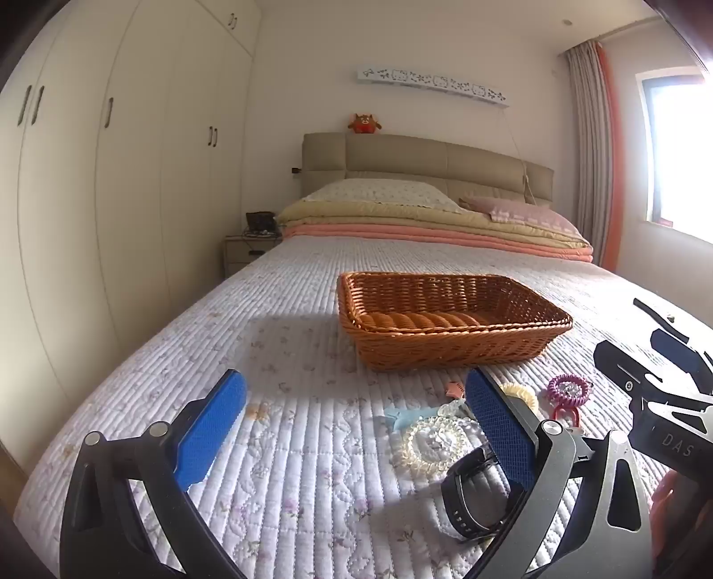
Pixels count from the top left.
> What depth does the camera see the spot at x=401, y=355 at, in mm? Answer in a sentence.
From the lens, the spot at x=401, y=355 is about 252 mm away.
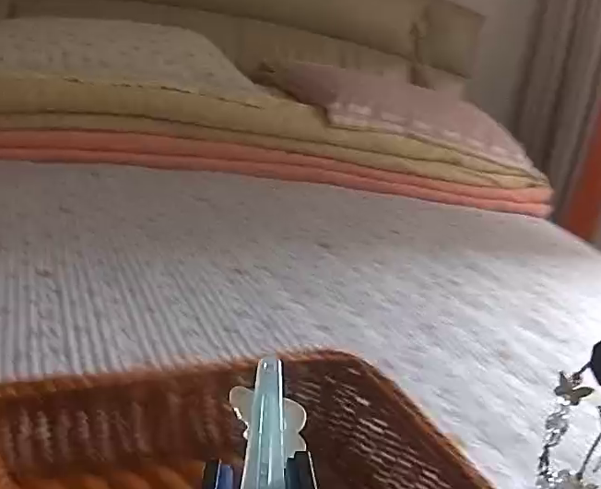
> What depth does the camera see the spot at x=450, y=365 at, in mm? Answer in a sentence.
From the lens, the spot at x=450, y=365 is about 564 mm away.
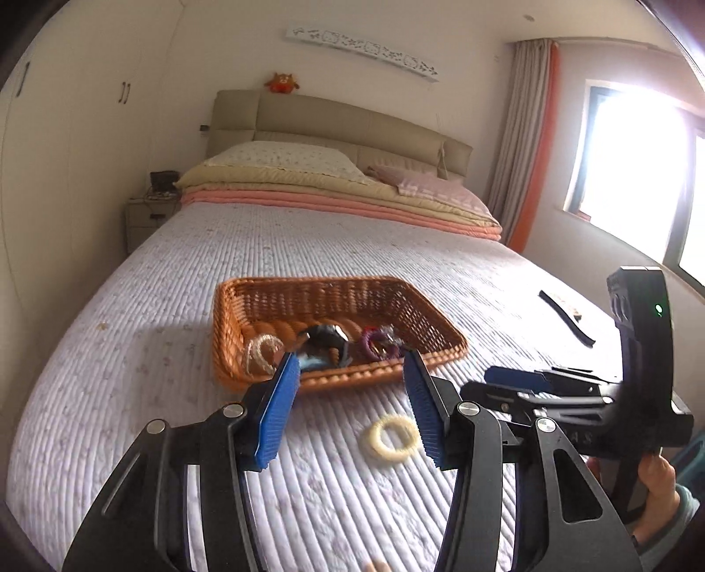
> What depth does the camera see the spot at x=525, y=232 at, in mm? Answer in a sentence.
From the lens, the spot at x=525, y=232 is about 1872 mm away.
